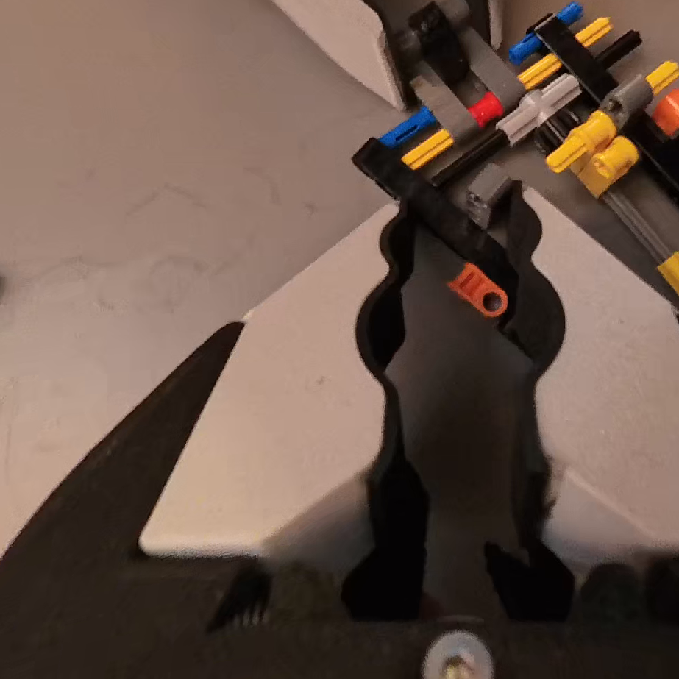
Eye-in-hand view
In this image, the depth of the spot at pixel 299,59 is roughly 0.16 metres.
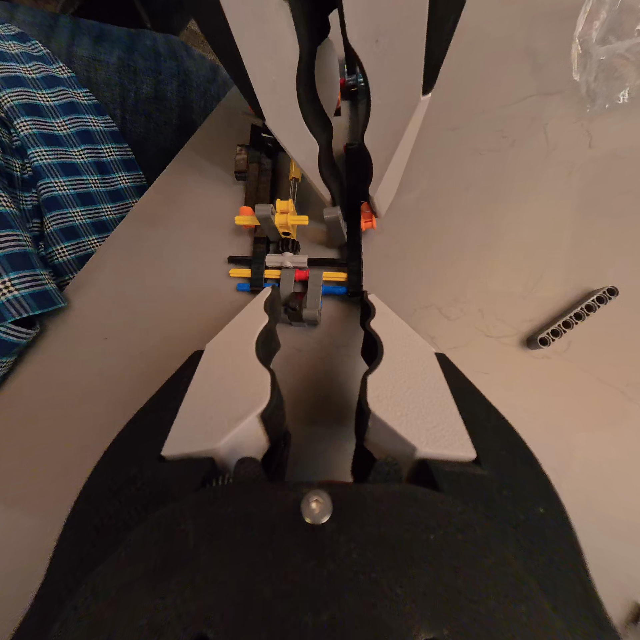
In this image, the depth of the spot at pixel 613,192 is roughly 0.17 metres.
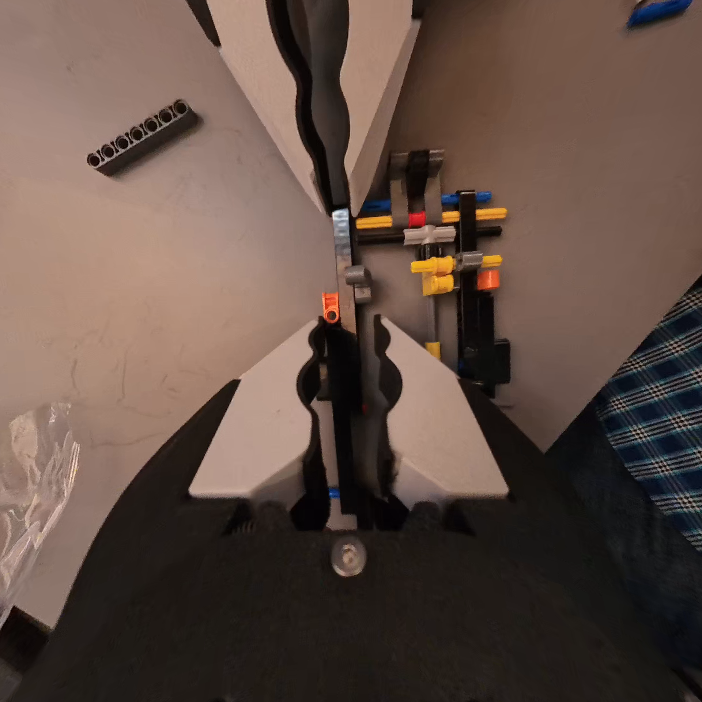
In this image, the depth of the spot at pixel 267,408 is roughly 0.08 metres.
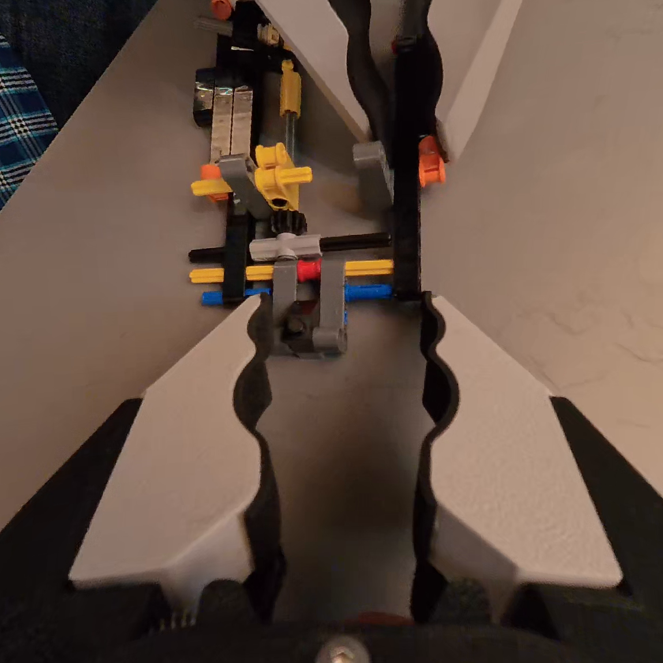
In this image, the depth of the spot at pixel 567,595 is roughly 0.06 metres.
